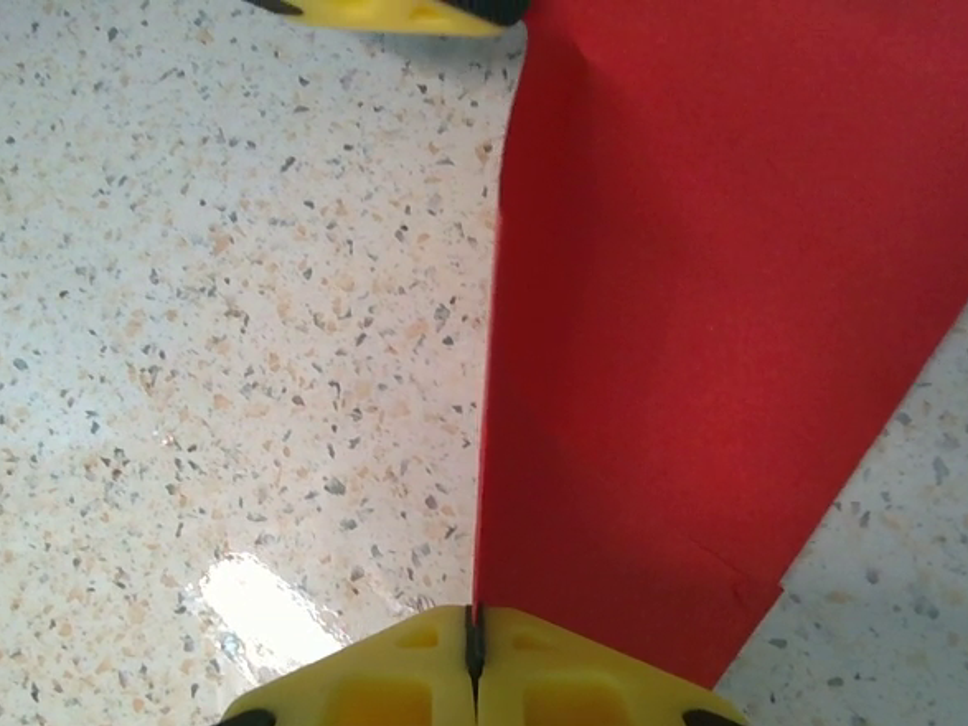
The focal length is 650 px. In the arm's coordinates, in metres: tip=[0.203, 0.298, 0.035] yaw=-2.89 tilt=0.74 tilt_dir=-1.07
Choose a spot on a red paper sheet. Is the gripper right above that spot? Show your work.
Red paper sheet: at (746, 243)
Spot straight below the gripper: (508, 626)
Error right in the image ~ 0.047 m
Error up in the image ~ 0.070 m
Image right, in the arm's axes = (cos(yaw), sin(yaw)) = (cos(-2.89), sin(-2.89)) = (-0.969, -0.249)
Image up, in the arm's axes = (-sin(yaw), cos(yaw)) = (0.249, -0.969)
Move = error right * image right + error up * image up = 0.047 * (-0.969, -0.249) + 0.070 * (0.249, -0.969) = (-0.028, -0.080) m
New position = tip + move = (0.203, 0.298) + (-0.028, -0.080) = (0.175, 0.218) m
Distance to move = sqrt((-0.028)**2 + (-0.080)**2) = 0.085 m
Lined up (within 0.02 m)? 0.085 >= 0.02, so no
